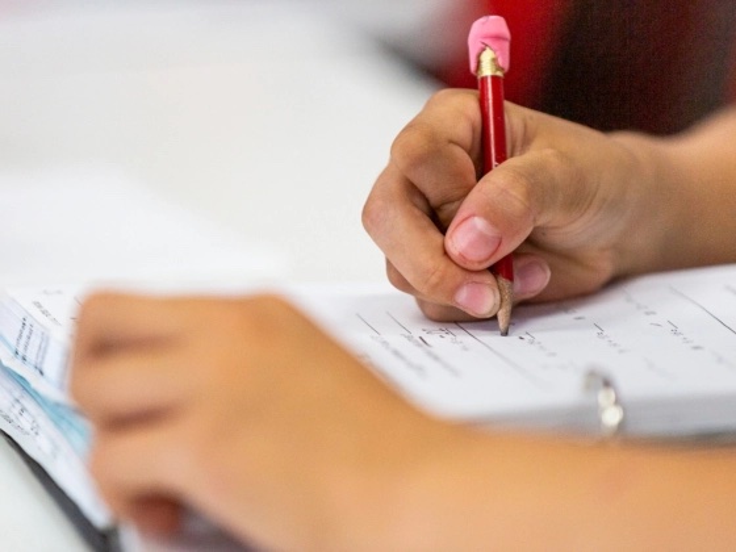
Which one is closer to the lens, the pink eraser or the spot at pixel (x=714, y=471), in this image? spot at pixel (x=714, y=471)
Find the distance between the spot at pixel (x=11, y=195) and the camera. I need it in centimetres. 61.7
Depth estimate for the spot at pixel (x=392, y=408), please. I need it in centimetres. 35.1
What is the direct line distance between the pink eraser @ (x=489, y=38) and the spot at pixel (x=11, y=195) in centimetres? 24.1
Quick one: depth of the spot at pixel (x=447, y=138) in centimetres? 45.5
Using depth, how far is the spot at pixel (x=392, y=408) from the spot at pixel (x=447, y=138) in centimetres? 12.4
